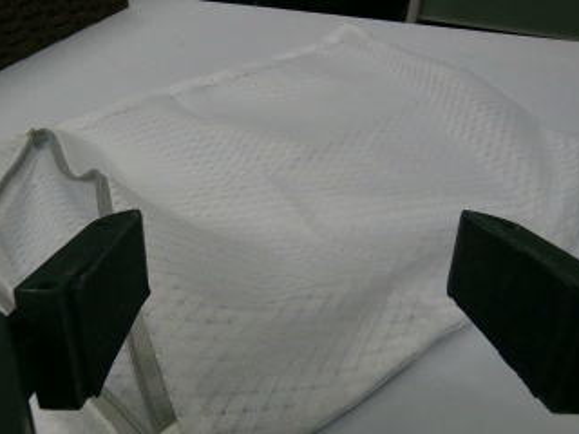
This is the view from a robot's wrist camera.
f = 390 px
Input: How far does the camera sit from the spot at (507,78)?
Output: 12.9 in
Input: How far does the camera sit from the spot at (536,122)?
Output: 11.1 in
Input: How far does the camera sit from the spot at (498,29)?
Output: 54.6 in
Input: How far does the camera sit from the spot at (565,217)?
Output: 8.6 in
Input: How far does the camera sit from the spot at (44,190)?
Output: 9.0 in
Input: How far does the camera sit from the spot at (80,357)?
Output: 2.6 in
